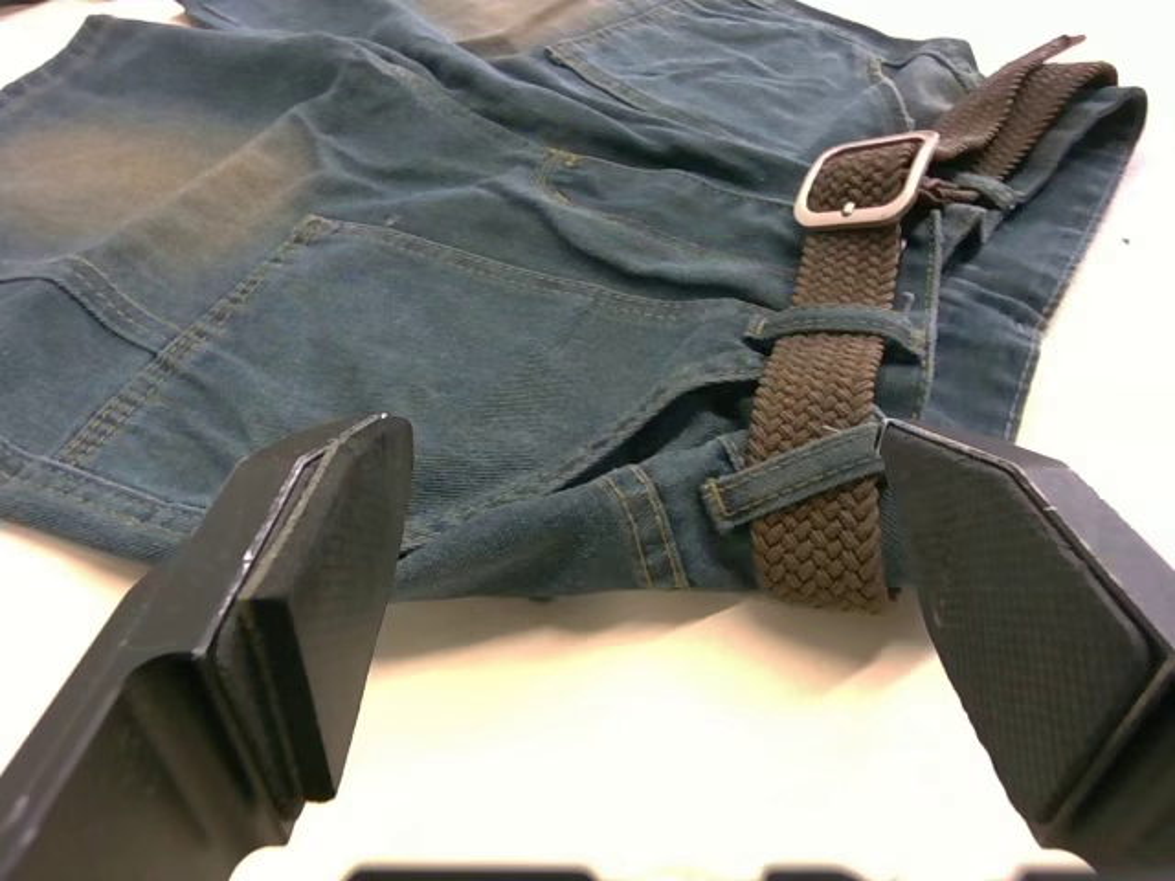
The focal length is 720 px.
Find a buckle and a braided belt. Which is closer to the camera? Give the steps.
Buckle: pixel (850, 219), depth: about 26.1 cm
Braided belt: pixel (817, 549), depth: about 18.1 cm
Compare the depths: 18.1 < 26.1
Answer: braided belt
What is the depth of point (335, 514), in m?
0.07
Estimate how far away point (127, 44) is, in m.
0.41
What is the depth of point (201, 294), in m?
0.29
